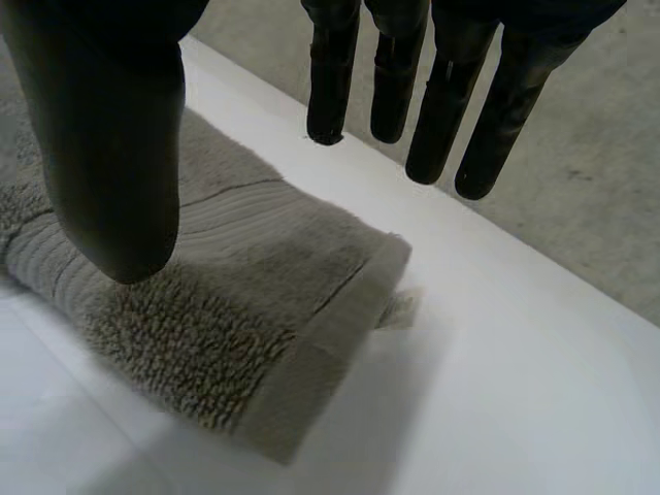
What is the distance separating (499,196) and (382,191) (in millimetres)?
178

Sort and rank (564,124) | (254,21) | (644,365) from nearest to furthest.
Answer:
(644,365) < (564,124) < (254,21)

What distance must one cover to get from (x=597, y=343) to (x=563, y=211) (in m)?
0.189

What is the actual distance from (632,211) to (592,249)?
0.204ft

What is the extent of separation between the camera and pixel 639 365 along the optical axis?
0.405m

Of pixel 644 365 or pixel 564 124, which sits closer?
pixel 644 365

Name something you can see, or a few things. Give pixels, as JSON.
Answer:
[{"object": "small label", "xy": [401, 306]}]

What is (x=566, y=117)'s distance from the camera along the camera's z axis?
50.3 centimetres

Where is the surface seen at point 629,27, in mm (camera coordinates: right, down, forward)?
(344, -246, 457)

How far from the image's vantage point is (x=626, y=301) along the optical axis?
51.3 cm

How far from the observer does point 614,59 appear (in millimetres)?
469

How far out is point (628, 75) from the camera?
0.467m

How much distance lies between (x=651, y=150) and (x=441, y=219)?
252 mm

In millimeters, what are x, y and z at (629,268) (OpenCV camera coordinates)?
(381, 31, 506)

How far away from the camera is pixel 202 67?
2.008 ft

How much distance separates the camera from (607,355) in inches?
15.67

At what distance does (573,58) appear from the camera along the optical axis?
1.595ft

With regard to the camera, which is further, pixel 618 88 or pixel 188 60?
pixel 188 60
